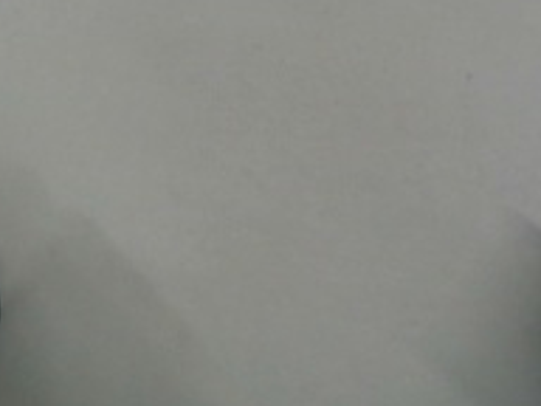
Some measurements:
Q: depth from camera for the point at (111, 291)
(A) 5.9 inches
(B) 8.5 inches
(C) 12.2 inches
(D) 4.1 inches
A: (D)
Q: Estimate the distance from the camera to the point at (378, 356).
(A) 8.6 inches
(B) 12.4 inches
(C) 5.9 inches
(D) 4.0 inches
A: (D)
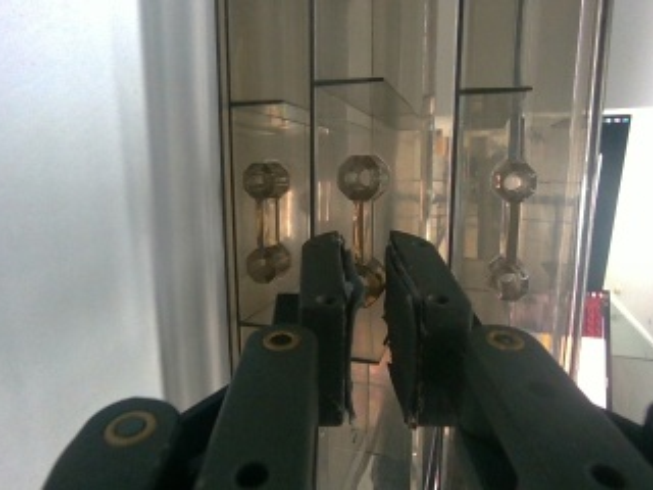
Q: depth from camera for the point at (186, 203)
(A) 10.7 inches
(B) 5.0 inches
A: (B)
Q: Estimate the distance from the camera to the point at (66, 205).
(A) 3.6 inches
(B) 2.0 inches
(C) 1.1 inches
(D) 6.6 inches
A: (A)
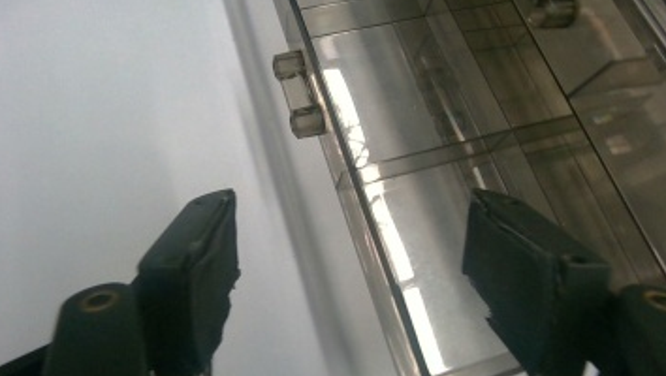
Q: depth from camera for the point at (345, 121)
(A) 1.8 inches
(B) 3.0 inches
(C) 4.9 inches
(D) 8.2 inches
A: (D)
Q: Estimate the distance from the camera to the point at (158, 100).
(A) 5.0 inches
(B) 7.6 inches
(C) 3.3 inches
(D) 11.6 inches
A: (B)
